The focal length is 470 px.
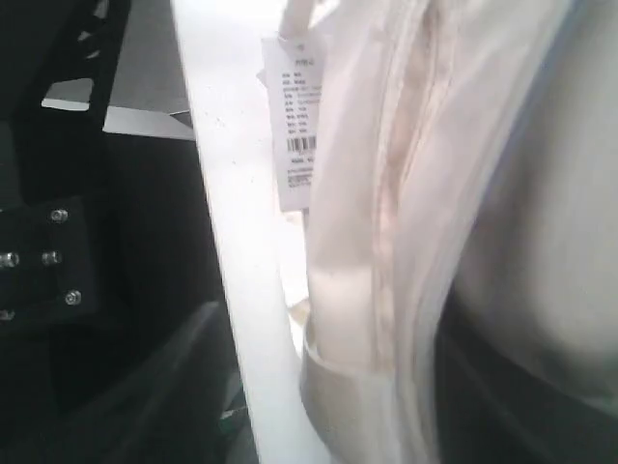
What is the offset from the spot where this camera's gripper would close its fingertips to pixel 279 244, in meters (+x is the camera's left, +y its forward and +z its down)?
(0.019, 0.184, -0.013)

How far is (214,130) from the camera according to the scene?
1.029 feet

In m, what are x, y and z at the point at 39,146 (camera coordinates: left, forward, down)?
(0.194, 0.347, -0.047)

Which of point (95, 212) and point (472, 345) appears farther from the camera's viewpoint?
point (95, 212)

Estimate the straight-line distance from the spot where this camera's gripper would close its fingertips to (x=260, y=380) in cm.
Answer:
19.3

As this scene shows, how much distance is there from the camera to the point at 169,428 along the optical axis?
79 millimetres

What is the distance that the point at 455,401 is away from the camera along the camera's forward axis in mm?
88

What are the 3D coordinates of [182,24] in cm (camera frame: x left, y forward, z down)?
(8.3, 31.8, -12.4)

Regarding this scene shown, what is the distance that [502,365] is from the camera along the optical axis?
84 mm

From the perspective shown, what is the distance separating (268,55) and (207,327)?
0.231m

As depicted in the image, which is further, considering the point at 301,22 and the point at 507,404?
the point at 301,22

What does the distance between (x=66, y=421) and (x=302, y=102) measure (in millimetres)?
245

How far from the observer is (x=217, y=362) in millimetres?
110

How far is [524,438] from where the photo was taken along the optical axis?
0.062 m

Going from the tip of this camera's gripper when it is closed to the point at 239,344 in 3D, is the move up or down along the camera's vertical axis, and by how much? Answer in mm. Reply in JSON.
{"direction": "down", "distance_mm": 49}

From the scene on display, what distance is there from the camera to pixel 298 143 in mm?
291

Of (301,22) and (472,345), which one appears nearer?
(472,345)

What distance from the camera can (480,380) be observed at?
0.262ft

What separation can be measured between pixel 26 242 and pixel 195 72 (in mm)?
145

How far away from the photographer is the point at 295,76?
29.6cm

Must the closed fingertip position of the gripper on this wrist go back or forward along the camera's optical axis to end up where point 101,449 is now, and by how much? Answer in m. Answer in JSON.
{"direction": "back", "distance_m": 0.057}

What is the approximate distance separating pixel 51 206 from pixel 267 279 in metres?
0.131

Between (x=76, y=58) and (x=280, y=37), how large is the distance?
0.522 feet

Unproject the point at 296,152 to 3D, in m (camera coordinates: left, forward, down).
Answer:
(0.007, 0.291, -0.036)

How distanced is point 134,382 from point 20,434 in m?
0.289
